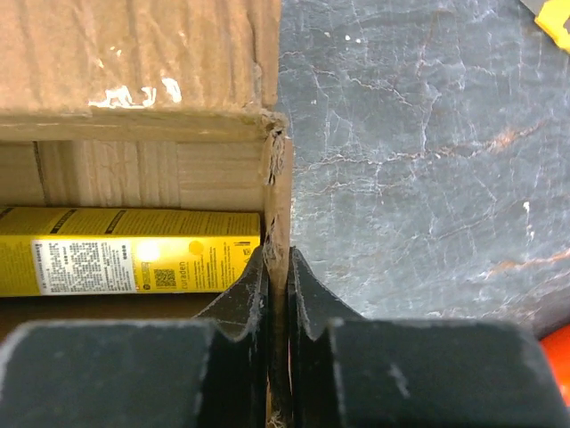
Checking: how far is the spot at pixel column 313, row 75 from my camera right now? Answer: 22.4 centimetres
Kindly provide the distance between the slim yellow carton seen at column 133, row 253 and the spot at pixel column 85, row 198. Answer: 5.6 centimetres
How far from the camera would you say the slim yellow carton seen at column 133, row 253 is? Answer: 19.3 centimetres
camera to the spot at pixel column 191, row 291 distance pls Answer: 20.5 centimetres
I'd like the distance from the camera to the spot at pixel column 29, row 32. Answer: 8.5 centimetres
